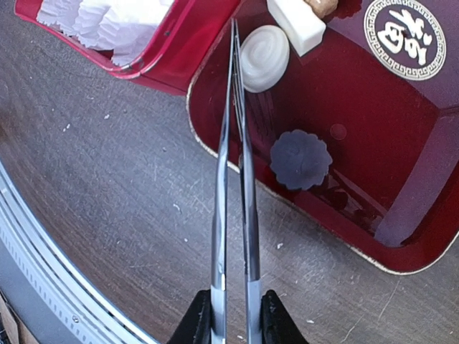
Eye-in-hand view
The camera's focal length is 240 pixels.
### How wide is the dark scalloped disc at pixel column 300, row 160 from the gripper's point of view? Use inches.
1.1 in.

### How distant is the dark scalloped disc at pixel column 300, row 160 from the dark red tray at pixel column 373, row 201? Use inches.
2.1 in.

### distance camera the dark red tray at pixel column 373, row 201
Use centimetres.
11.9 cm.

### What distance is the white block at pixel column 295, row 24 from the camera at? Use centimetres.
10.0 cm.

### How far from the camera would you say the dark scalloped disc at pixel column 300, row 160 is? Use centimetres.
10.9 cm.

